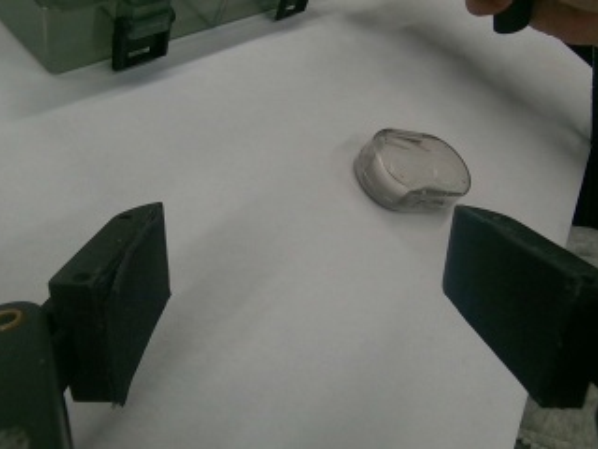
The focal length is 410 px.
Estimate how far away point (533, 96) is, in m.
0.350
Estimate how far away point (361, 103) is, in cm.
24.3
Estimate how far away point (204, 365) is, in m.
0.133
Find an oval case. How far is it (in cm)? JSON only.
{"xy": [413, 171], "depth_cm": 20.0}
